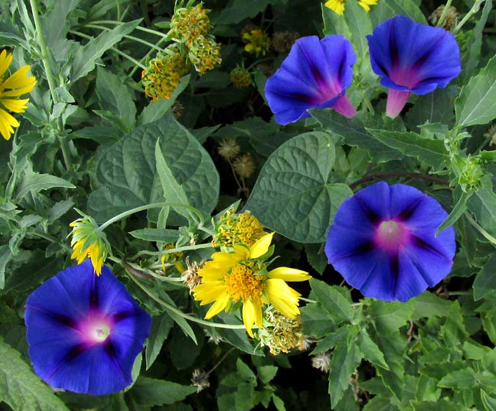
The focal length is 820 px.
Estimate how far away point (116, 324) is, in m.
0.366
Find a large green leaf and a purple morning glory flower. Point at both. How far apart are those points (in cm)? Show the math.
Large green leaf: at (142, 175), depth ≈ 41.0 cm
Purple morning glory flower: at (85, 331), depth ≈ 37.8 cm
Offset in the image plane ≈ 7.6 cm
Depth offset = 41.0 − 37.8 = 3.2 cm
Distance = √(offset in the image plane² + depth offset²) = √(7.6² + 3.2²) = 8.2 cm
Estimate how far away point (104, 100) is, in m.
0.438
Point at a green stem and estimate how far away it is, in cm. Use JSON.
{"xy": [178, 311], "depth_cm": 36.8}
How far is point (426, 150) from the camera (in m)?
0.355
